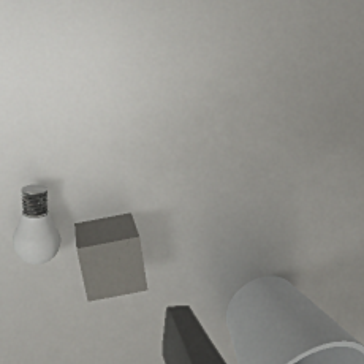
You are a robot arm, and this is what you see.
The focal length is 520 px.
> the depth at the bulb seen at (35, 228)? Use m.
0.256 m
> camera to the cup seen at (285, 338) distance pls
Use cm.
25.5 cm
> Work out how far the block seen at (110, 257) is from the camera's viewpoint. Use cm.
26.0 cm
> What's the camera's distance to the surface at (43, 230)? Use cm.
25.8 cm
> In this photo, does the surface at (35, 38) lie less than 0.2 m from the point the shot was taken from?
nope
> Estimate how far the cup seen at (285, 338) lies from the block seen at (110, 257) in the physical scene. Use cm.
10.0 cm
